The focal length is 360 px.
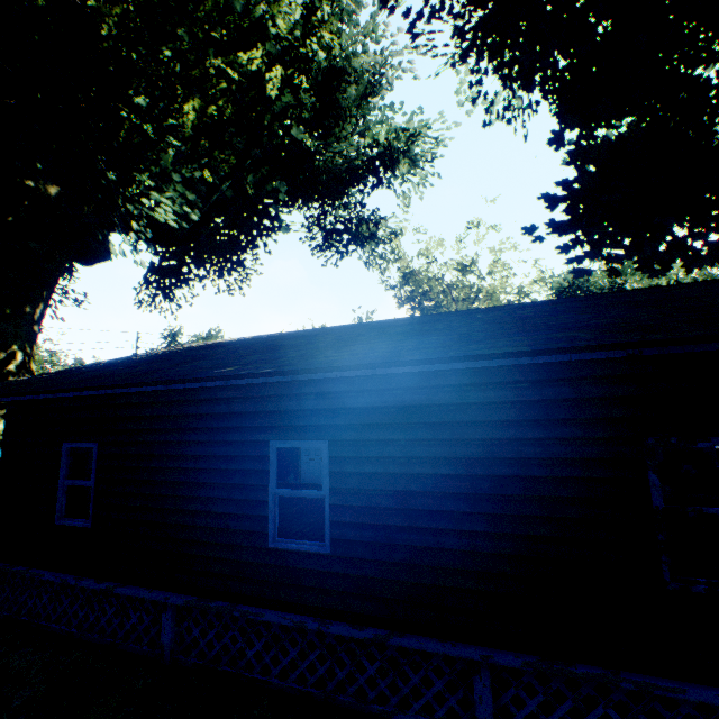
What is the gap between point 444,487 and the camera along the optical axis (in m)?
4.80

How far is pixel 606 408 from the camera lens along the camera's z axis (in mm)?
4301

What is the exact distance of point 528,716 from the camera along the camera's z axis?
4672mm

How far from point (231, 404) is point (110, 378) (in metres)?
2.15

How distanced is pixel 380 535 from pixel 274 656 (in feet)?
10.5

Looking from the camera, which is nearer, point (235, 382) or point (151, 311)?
point (235, 382)

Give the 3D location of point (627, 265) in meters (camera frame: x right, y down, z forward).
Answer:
(49.70, -17.40, 66.69)

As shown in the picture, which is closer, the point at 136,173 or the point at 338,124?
the point at 136,173

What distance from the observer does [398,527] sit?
493 centimetres

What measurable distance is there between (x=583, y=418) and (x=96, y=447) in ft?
27.7

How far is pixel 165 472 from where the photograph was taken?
6441 millimetres

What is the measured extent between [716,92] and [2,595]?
20.6 metres

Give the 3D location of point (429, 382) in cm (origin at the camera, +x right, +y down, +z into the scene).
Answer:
(99, 32, 506)

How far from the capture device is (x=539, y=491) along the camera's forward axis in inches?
174

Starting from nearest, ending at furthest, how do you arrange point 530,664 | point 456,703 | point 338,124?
1. point 530,664
2. point 456,703
3. point 338,124

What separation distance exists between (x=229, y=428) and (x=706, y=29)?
11.0 meters

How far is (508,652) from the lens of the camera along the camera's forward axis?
4281mm

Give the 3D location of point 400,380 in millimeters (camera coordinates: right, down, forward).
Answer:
(594, 301, 5207)

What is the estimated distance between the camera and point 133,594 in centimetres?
618

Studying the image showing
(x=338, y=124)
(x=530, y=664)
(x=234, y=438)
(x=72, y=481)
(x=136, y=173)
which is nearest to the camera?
(x=530, y=664)

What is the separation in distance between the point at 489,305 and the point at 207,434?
72.2ft

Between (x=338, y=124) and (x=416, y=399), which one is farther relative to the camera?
(x=338, y=124)

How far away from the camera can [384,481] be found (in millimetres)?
5082
